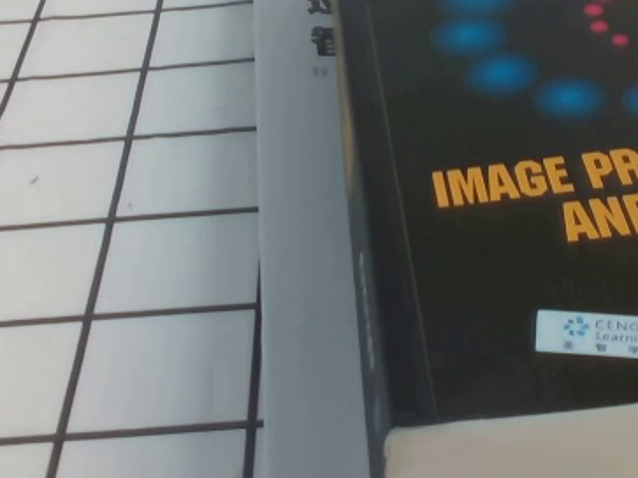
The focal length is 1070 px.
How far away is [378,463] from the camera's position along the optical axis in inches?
7.96

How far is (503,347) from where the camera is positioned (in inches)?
7.75

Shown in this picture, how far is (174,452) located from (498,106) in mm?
119

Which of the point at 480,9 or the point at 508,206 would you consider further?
the point at 480,9

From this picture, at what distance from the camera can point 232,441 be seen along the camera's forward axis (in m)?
0.28

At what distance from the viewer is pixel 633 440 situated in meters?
0.19

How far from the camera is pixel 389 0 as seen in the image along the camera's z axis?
288 mm

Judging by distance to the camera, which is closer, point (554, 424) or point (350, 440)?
point (554, 424)

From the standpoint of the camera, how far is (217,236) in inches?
13.01

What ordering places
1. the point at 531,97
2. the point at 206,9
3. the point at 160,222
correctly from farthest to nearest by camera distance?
the point at 206,9 > the point at 160,222 > the point at 531,97

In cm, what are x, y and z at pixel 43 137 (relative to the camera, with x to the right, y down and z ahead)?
(-9.6, -3.6, 37.9)

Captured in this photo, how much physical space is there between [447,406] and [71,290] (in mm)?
165

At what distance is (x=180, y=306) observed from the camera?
311 millimetres

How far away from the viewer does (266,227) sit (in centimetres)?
31.1

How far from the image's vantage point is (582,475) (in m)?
0.20

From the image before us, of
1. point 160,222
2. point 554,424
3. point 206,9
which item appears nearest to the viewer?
point 554,424

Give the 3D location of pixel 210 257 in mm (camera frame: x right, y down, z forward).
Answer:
(-33, 6, 324)

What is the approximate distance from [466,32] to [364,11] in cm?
3.0

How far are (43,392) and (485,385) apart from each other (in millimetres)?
149

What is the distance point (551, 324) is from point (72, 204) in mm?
197

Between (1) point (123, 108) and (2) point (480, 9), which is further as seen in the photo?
(1) point (123, 108)

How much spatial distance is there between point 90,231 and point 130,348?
53 millimetres

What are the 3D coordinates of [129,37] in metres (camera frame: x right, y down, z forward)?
(-0.073, -0.078, 0.416)
